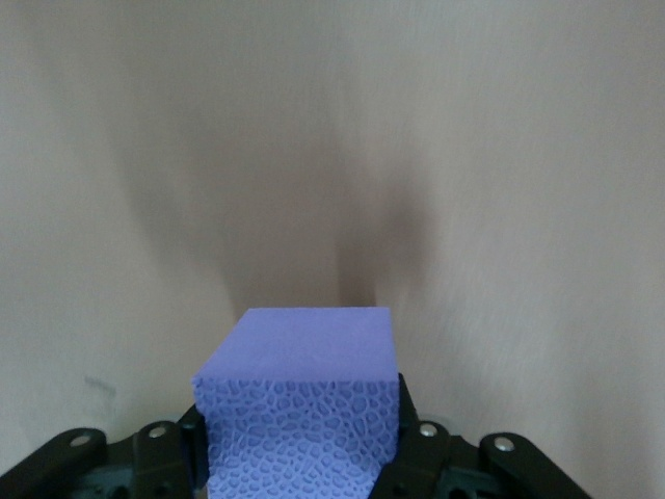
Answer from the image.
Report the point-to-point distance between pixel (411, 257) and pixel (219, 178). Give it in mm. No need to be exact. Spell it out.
Ninety-nine millimetres
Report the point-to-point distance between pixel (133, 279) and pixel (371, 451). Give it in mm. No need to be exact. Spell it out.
One hundred fifty-nine millimetres
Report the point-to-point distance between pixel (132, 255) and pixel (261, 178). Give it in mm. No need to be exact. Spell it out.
Eighty-three millimetres
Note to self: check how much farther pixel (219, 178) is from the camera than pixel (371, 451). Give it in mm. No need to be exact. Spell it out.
Seventy-eight millimetres
